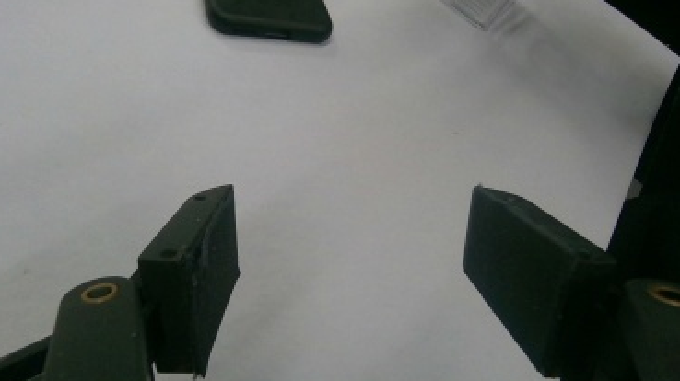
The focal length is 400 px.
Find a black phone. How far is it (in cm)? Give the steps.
Location: (268, 13)
Opposite edges: (207, 16), (328, 16)
Size in the image = 328 - 207 = 121 px
True size ≈ 7.5 cm
Distance from the camera = focal length × true size / size in the image = 400 × 7.5 / 121 = 24.8 cm
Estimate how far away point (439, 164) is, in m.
0.229
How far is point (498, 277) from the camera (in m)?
0.094
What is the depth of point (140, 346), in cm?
5.8
